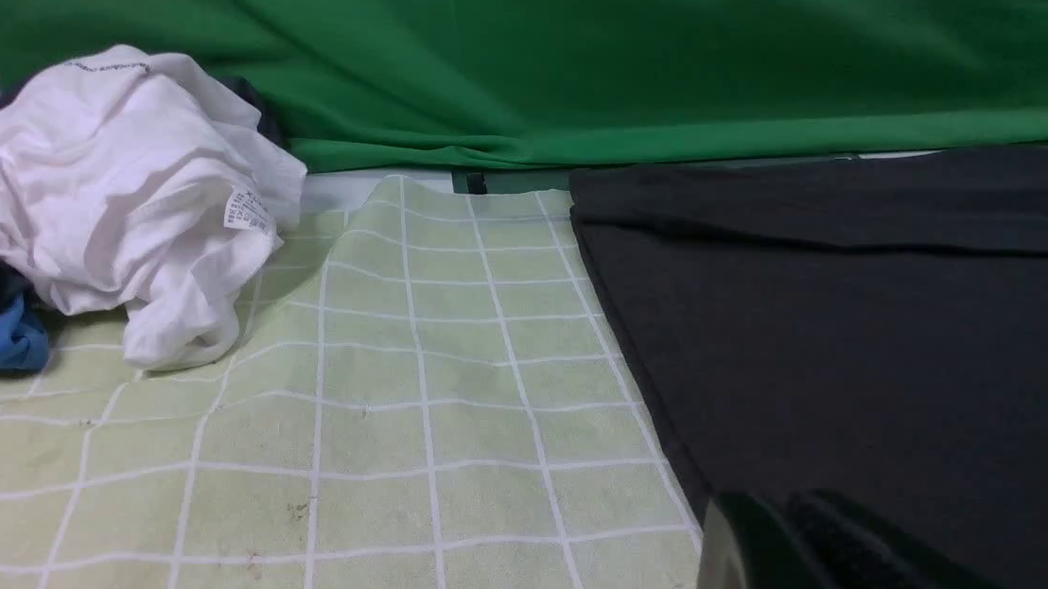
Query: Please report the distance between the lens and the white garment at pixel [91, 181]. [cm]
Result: Approximately 44.3 cm.
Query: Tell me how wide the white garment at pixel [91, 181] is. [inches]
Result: Approximately 6.6 in.
